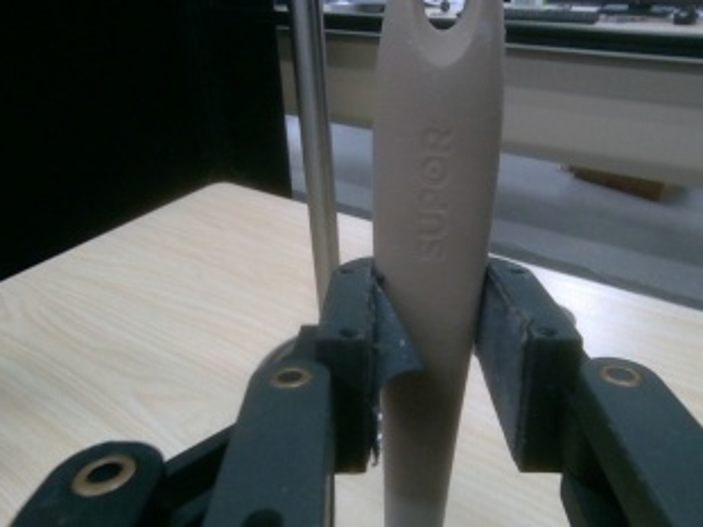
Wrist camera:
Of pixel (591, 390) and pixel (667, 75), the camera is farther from pixel (667, 75).
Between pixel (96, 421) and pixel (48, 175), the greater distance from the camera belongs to pixel (48, 175).
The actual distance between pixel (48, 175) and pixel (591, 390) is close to 1.435 metres.
